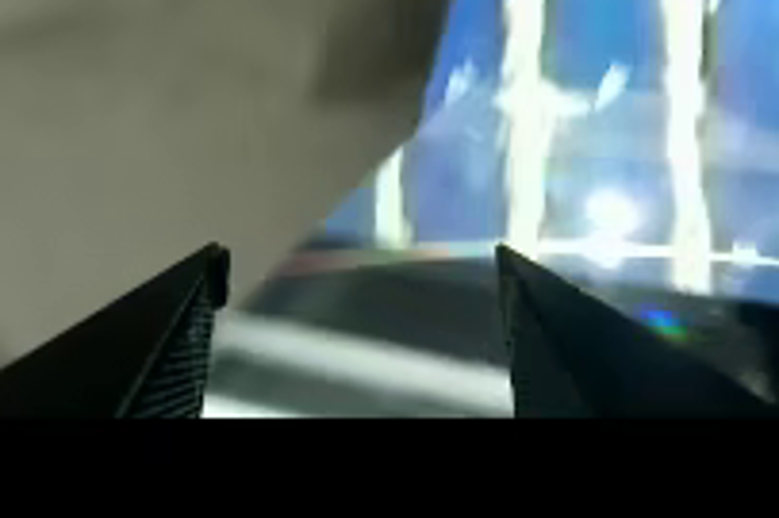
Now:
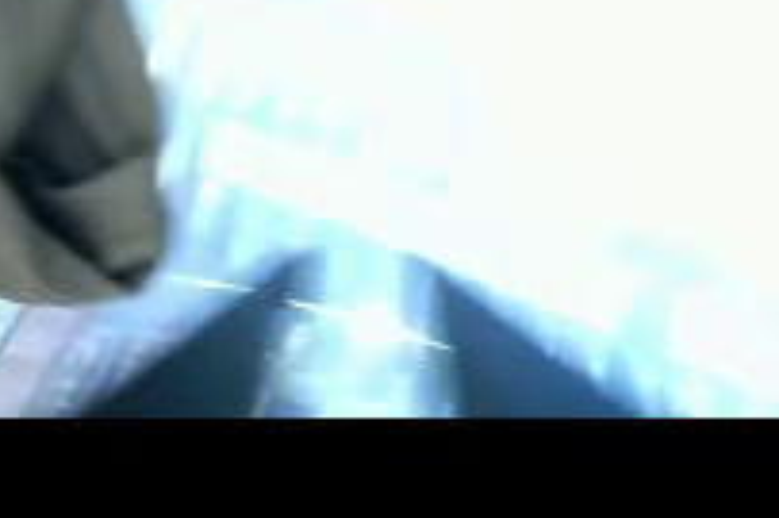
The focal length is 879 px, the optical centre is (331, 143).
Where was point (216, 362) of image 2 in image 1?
on the gripper
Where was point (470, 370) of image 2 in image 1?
on the gripper
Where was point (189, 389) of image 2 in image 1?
on the gripper
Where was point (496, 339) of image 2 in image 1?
on the gripper
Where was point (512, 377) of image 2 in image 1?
on the gripper
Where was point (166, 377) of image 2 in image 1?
on the gripper
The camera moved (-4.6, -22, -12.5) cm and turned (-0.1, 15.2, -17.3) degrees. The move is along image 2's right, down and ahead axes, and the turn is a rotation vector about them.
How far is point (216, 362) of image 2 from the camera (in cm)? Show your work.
Match in image 1: it moves with the camera, so can't triangulate
Depth by eye ~ 11.7 cm
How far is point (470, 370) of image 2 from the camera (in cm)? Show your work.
Match in image 1: it moves with the camera, so can't triangulate
Depth by eye ~ 11.5 cm
